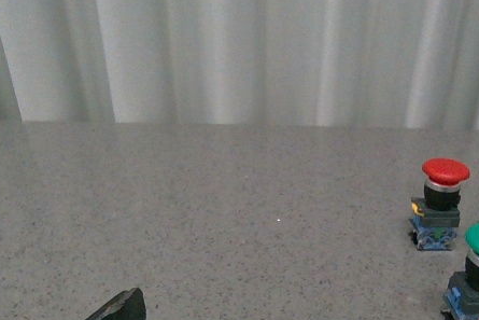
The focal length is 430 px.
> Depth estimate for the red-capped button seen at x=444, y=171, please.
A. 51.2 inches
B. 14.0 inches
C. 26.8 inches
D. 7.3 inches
B
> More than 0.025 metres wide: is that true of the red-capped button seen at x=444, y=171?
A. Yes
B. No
A
